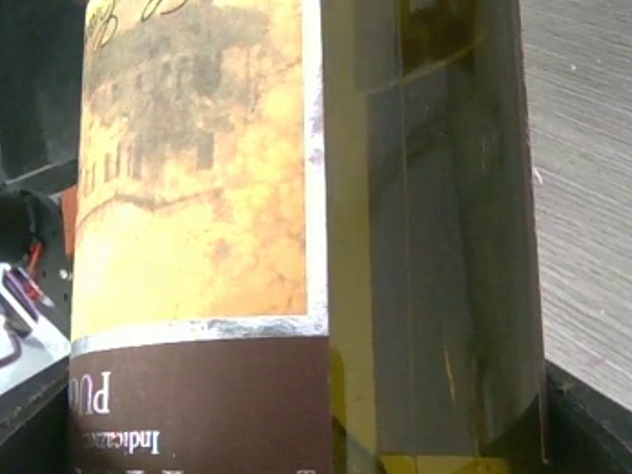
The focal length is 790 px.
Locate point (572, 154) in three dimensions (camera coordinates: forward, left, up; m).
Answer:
(0.360, -0.117, 0.038)

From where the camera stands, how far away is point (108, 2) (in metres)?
0.115

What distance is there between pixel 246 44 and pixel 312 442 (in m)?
0.050

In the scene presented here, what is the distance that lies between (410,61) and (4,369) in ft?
2.343

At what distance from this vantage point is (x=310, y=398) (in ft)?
0.293

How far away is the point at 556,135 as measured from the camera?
366 millimetres

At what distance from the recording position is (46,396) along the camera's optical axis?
115 mm

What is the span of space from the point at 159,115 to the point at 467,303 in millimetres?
46

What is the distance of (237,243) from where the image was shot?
9.5cm

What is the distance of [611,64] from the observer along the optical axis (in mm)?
349

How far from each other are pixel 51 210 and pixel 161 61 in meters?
0.592

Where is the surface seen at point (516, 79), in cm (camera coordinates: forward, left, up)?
(11.6, -2.9, 2.3)

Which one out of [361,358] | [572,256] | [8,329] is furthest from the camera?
[8,329]

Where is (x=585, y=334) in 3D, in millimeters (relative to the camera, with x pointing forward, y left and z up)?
(354, -122, -44)

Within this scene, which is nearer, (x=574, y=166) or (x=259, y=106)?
(x=259, y=106)

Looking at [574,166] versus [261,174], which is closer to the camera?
[261,174]

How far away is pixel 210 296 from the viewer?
0.308 feet

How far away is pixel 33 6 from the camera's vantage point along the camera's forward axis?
0.240 metres

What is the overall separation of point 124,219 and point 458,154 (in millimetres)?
44

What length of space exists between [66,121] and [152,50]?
5.38 inches

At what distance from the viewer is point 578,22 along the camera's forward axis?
0.360m

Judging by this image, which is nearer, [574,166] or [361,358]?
[361,358]

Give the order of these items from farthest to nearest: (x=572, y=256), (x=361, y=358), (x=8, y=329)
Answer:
1. (x=8, y=329)
2. (x=572, y=256)
3. (x=361, y=358)
